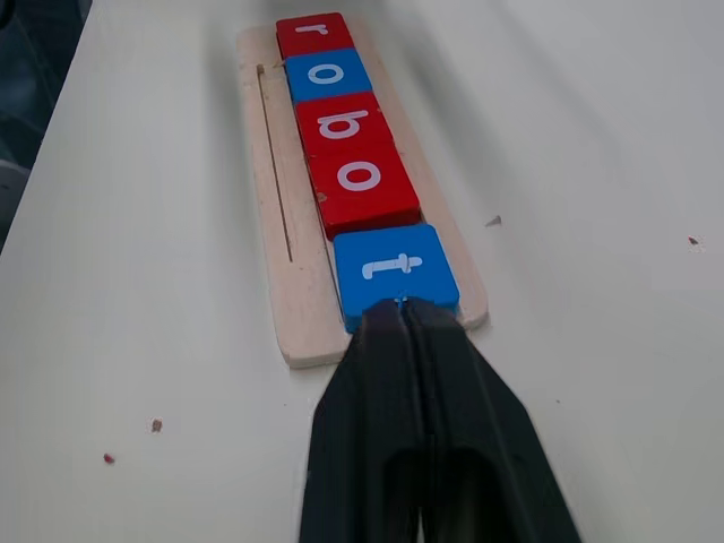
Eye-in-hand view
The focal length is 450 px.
The direct distance between the narrow lengthwise groove @ (275, 170) and the surface at (610, 166) works out to 5.1in.
The direct distance between the surface at (414, 286) and the surface at (279, 152) works out to 3.1in.
The direct distance between the surface at (94, 125) and the surface at (335, 381) works out to 7.0in.
The direct distance between the surface at (184, 147) and the surface at (224, 233) works out to 2.0in.
